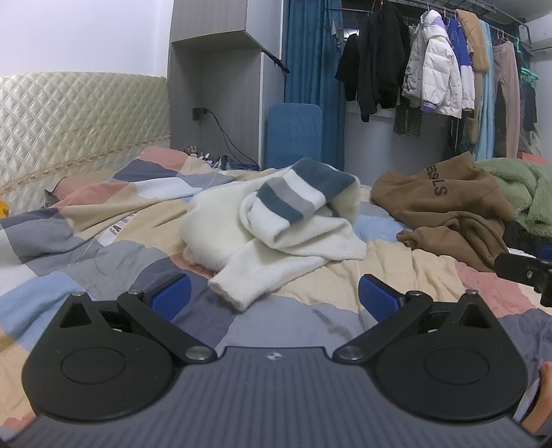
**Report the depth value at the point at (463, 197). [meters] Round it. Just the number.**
0.5

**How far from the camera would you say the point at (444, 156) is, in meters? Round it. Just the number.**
1.9

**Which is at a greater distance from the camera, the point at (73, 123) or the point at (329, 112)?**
point at (329, 112)

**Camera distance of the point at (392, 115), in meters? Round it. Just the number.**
2.0

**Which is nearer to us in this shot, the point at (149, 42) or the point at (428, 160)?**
point at (149, 42)

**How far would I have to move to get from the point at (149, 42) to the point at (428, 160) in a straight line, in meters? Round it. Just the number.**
2.4

